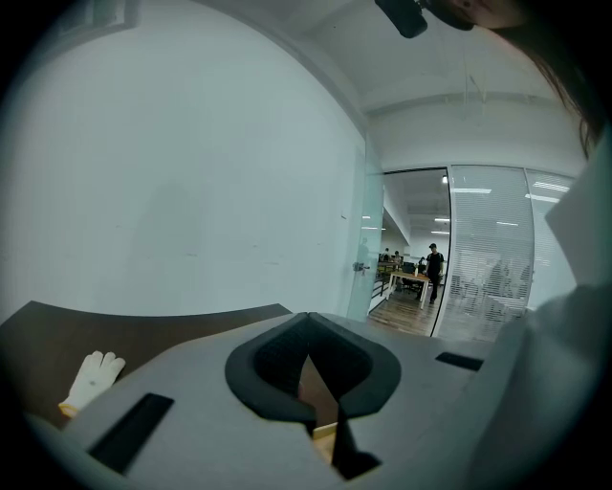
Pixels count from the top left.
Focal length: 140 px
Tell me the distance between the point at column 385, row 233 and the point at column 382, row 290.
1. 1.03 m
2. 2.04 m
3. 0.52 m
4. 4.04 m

2. 2.04 m

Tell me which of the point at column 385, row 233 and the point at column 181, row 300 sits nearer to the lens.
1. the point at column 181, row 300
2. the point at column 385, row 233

1. the point at column 181, row 300

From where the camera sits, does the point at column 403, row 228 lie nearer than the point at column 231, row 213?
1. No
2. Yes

1. No

